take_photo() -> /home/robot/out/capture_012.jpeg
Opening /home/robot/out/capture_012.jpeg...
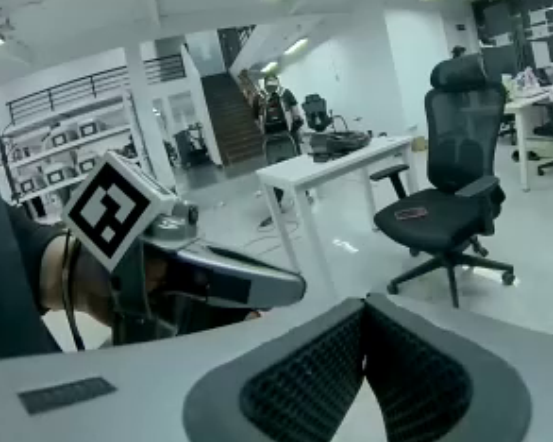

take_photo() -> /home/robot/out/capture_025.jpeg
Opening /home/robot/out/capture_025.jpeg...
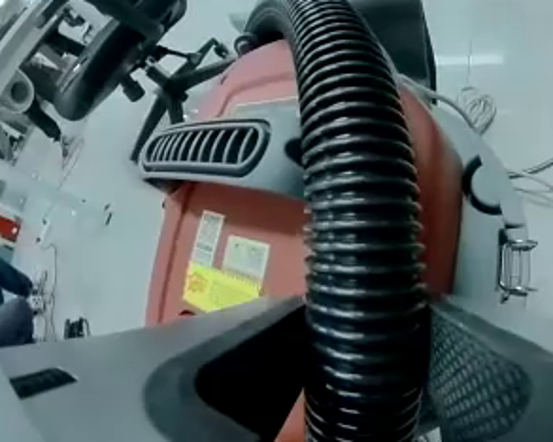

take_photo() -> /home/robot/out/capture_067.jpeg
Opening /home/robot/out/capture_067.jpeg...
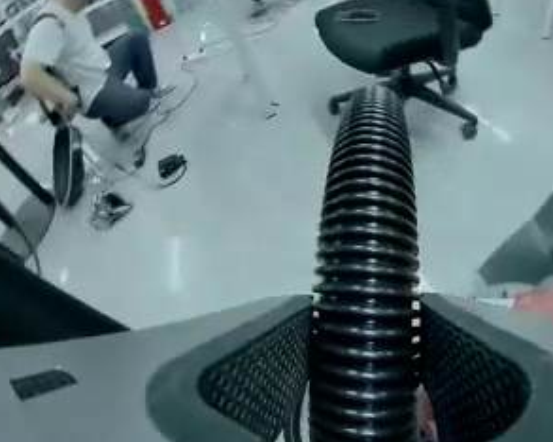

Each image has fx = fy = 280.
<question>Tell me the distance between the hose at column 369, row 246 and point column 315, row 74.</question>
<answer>1.64 m</answer>
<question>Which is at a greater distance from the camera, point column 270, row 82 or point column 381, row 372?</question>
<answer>point column 270, row 82</answer>
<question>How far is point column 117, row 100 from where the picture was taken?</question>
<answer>1.47 m</answer>
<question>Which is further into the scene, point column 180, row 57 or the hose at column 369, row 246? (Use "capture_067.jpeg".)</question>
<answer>point column 180, row 57</answer>
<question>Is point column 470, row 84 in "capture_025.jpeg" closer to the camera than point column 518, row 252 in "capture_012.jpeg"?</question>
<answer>yep</answer>
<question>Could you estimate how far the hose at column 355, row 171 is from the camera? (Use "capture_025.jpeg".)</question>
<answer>0.08 m</answer>
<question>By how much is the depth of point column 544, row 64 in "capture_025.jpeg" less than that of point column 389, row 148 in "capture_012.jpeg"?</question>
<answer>1.10 m</answer>
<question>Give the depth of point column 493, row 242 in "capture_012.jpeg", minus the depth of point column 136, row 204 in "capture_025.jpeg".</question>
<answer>0.24 m</answer>
